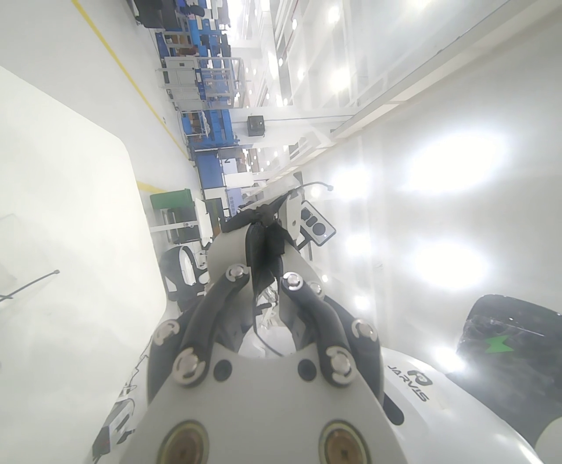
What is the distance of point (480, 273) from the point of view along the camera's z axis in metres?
2.18

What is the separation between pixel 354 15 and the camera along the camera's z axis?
350.1cm

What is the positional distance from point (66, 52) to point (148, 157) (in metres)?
1.23

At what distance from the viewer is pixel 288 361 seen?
0.07m

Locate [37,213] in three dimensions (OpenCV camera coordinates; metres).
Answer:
(-0.320, -0.023, 0.270)

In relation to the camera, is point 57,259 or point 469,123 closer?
point 57,259

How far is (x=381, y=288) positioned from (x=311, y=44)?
229.55 inches

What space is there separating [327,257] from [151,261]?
18.936 ft

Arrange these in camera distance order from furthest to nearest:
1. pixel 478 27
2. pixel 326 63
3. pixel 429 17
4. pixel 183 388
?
pixel 326 63
pixel 429 17
pixel 478 27
pixel 183 388

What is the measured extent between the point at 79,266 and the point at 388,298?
4.74m

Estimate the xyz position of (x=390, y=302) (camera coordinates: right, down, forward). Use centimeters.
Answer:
(243.1, 144.5, 396.1)

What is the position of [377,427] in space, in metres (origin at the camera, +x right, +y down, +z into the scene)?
(0.029, 0.053, 0.052)

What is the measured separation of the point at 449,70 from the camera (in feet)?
6.87

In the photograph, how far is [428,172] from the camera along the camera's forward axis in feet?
8.38

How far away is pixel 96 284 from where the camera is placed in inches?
13.70

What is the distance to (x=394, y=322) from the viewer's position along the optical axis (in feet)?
13.09

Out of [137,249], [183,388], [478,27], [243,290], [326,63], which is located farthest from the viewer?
[326,63]

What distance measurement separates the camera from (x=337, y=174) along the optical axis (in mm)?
4737

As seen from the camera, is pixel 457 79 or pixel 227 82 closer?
pixel 457 79

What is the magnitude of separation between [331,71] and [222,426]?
5755 millimetres

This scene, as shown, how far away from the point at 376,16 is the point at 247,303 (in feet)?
16.11

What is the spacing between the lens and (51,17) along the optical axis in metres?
1.27
